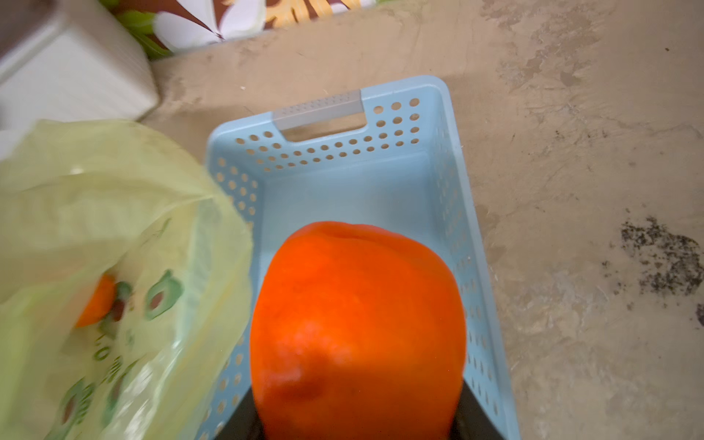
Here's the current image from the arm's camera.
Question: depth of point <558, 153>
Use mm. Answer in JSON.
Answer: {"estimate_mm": 231}

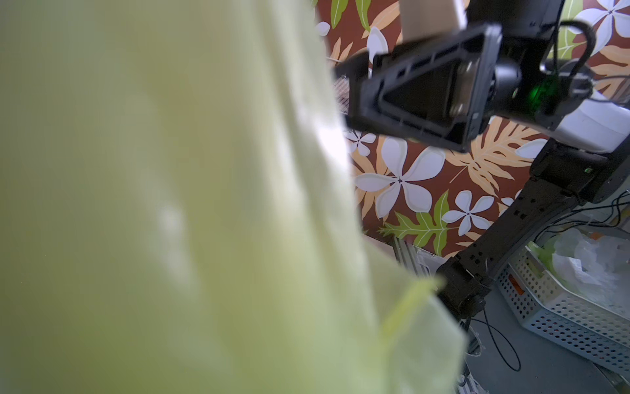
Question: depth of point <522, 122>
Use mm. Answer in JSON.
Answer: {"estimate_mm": 220}

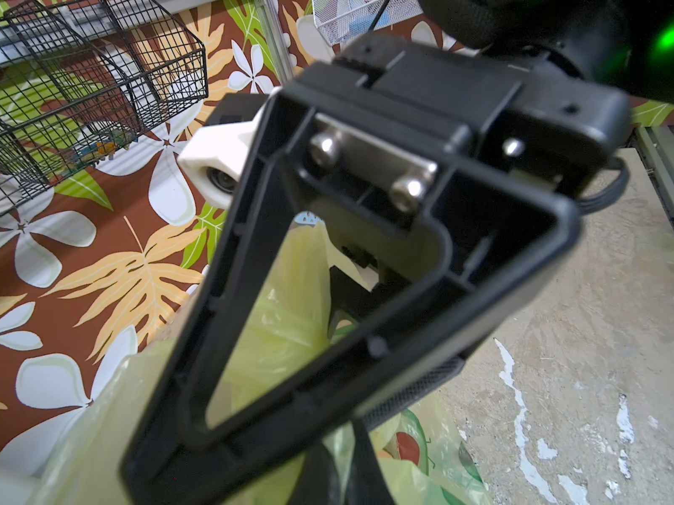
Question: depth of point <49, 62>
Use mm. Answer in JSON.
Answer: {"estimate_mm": 353}

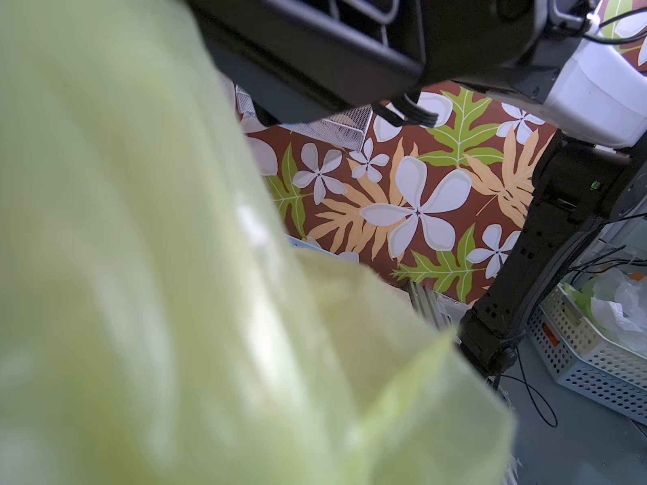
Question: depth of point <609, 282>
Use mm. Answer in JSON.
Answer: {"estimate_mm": 616}

